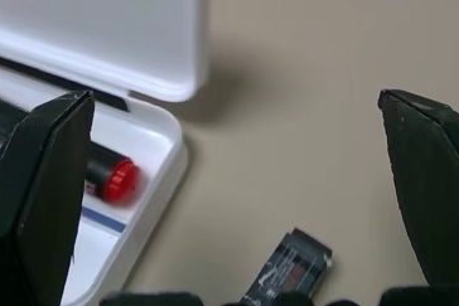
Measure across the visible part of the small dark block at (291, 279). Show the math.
Physical size ≈ 1.6 cm
Edges: (267, 262), (312, 294)
Size in pixels = √((312 − 267)² + (294 − 262)²) = 55 px
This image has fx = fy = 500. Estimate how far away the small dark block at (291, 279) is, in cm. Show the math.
Depth = focal length × physical size ÷ size in pixels = 500 × 1.6 ÷ 55 = 14.5 cm
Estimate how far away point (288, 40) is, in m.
0.237
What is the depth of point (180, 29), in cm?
17.3
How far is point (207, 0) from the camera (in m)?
0.163
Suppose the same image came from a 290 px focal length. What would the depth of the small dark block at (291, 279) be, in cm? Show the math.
Depth = focal length × physical size ÷ size in pixels = 290 × 1.6 ÷ 55 = 8.4 cm
